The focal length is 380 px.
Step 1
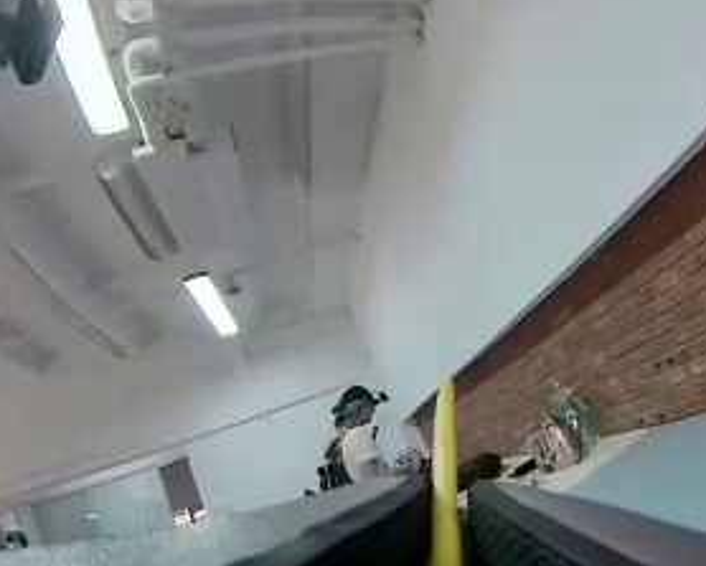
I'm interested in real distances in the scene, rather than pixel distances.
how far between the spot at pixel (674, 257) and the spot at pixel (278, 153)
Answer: 2.46 metres
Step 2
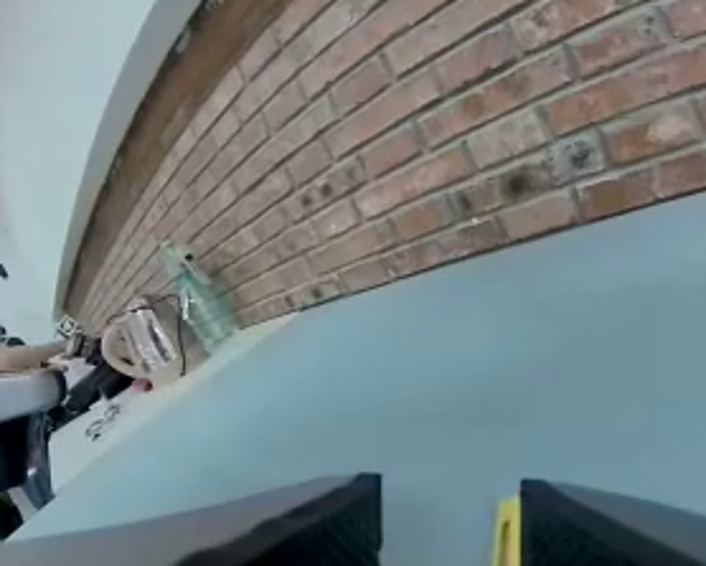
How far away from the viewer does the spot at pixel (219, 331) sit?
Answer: 1.05 metres
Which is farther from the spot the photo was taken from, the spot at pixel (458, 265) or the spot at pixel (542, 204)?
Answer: The spot at pixel (458, 265)
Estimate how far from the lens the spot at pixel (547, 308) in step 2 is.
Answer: 0.32 metres
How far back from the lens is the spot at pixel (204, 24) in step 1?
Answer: 1.50 metres
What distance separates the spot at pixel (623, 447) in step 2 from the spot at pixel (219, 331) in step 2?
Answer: 1.02 metres
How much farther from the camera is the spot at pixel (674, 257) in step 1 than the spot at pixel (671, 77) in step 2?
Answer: 0.57 metres
